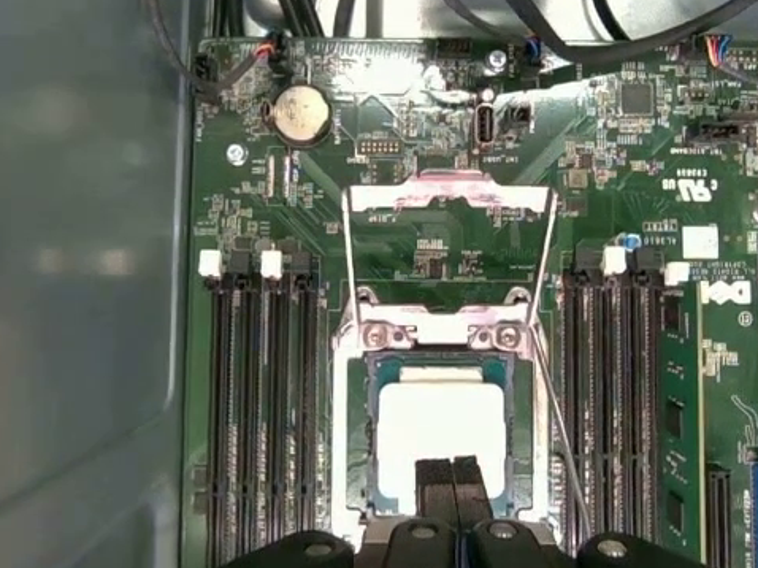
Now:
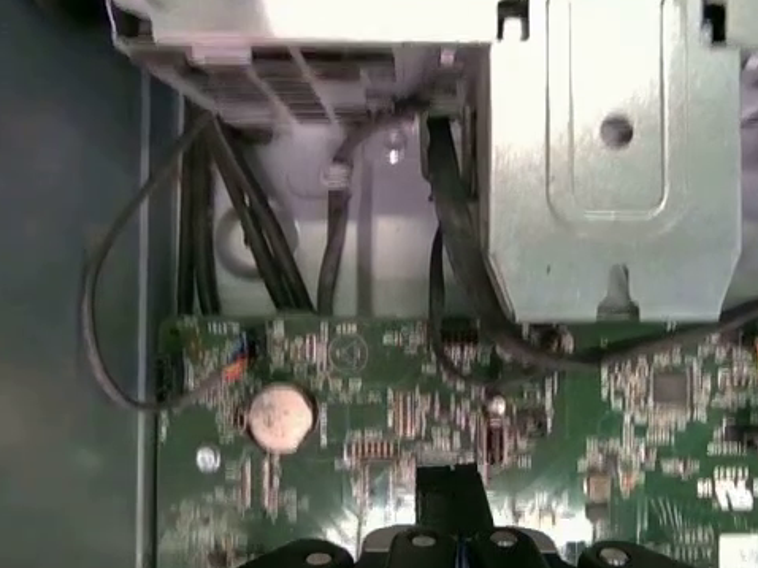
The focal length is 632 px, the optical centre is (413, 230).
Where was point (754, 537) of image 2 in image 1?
[712, 229]
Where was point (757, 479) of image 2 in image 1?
[714, 179]
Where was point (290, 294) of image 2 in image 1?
[309, 29]
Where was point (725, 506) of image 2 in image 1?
[687, 198]
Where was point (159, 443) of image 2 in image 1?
[194, 142]
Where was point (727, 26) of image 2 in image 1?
out of view
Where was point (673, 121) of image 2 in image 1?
out of view
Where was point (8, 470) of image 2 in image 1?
[91, 27]
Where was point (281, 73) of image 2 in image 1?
out of view
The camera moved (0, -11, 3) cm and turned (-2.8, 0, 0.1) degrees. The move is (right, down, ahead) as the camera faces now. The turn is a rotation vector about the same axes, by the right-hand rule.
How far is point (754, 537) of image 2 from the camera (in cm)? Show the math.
In image 1: (712, 229)
Lens distortion: small
With the camera's turn undone = (712, 229) rotated by (2.8, 0, -0.1) degrees = (712, 198)
Parallax in y = 198 - 537 = -339 px
Pixels from centre = 198 - 230 = -32 px
Depth = (focal length * move down - pixels from centre * move ahead) / parallax = (632 * (-11) - (-32) * 3) / (-339) = (-6952 - (-96)) / (-339) = -6856 / (-339) = 20.2 cm
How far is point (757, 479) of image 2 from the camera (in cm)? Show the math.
In image 1: (714, 179)
Lens distortion: small
With the camera's turn undone = (714, 179) rotated by (2.8, 0, -0.1) degrees = (715, 147)
Parallax in y = 147 - 479 = -332 px
Pixels from centre = 147 - 230 = -83 px
Depth = (focal length * move down - pixels from centre * move ahead) / parallax = (632 * (-11) - (-83) * 3) / (-332) = (-6952 - (-249)) / (-332) = -6703 / (-332) = 20.2 cm
